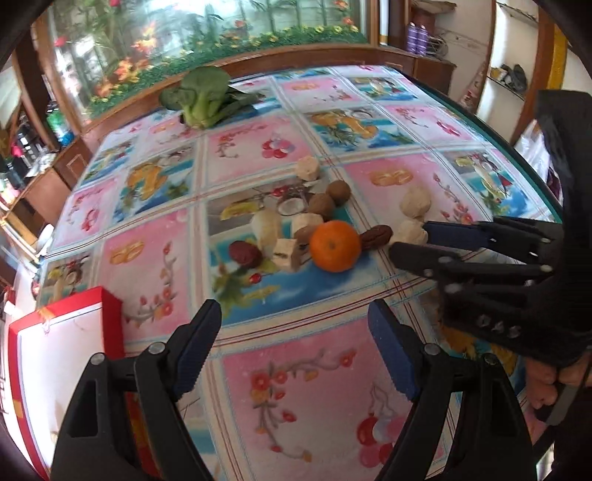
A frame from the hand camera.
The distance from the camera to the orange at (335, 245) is 14.2 cm.
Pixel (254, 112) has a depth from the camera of 32.3 cm.
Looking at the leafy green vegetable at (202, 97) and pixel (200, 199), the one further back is the leafy green vegetable at (202, 97).
